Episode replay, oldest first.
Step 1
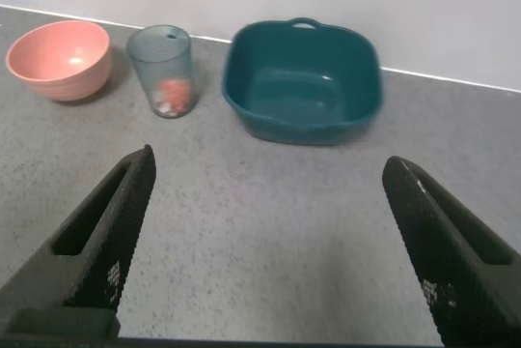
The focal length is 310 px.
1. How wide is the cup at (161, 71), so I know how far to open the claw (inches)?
2.9
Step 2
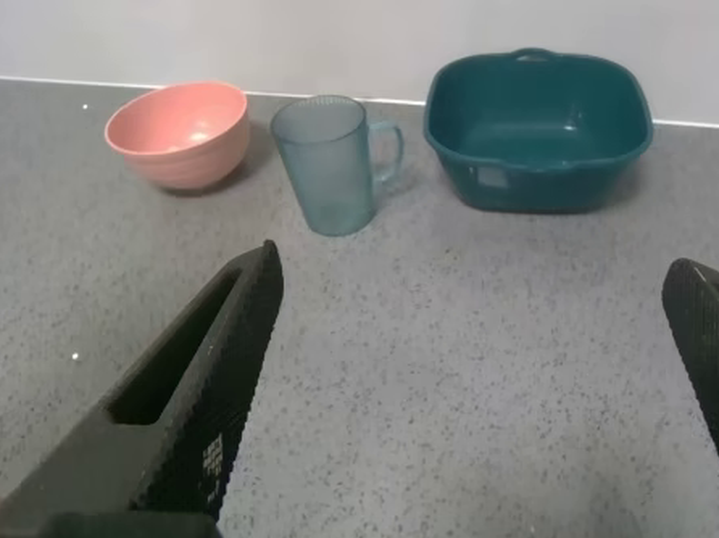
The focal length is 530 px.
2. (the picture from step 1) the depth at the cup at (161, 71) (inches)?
15.9
